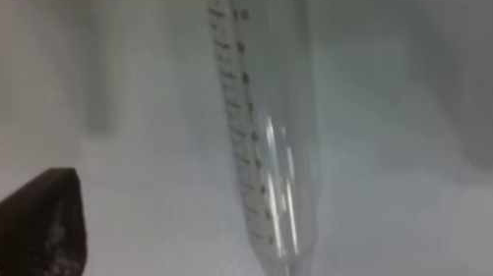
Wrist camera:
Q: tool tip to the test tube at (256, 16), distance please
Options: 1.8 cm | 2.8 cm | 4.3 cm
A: 4.3 cm
